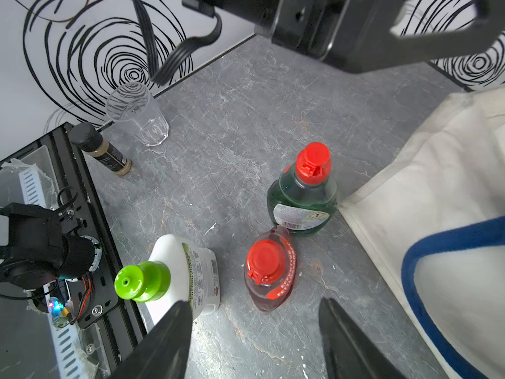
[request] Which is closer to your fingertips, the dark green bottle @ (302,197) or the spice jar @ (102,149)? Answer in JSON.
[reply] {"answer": "dark green bottle"}
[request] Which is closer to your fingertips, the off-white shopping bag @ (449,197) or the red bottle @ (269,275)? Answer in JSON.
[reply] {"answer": "red bottle"}
